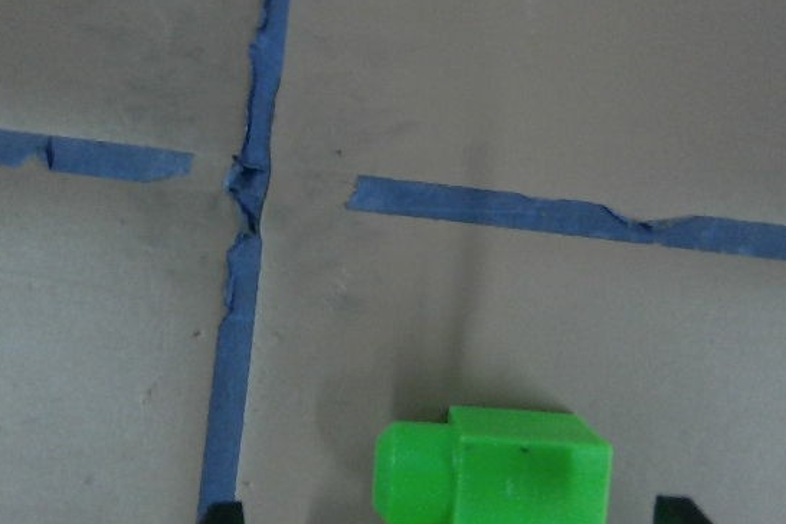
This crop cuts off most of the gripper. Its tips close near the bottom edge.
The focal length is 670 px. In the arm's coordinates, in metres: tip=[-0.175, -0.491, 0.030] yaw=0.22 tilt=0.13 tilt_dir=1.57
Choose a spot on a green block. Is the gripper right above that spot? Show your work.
Green block: pixel (508, 518)
Going straight down, the gripper lands at: (444, 511)
Offset right in the picture ~ 0.016 m
Offset up in the picture ~ -0.002 m
Picture right, in the arm's axes = (cos(yaw), sin(yaw)) = (cos(0.22), sin(0.22)) = (0.976, 0.218)
Picture up, in the arm's axes = (-sin(yaw), cos(yaw)) = (-0.218, 0.976)
Move = offset right * picture right + offset up * picture up = 0.016 * (0.976, 0.218) + (-0.002) * (-0.218, 0.976) = (0.016, 0.002) m
New position = tip + move = (-0.175, -0.491) + (0.016, 0.002) = (-0.159, -0.489) m
Length of the move = sqrt(0.016**2 + 0.002**2) = 0.016 m
Lined up (within 0.02 m)? 0.016 < 0.02, so yes
